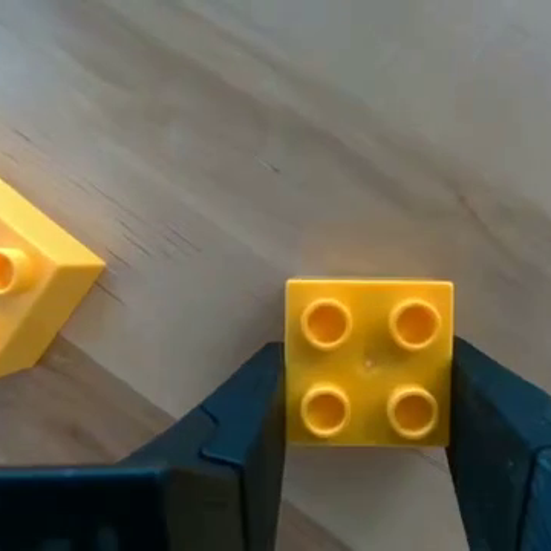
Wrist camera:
Q: how wide the small yellow block at (x=368, y=326) is? Roughly is fine.
A: 31 millimetres.
Q: What's the camera's distance to the small yellow block at (x=368, y=326)? Roughly is fine.
A: 92 millimetres.
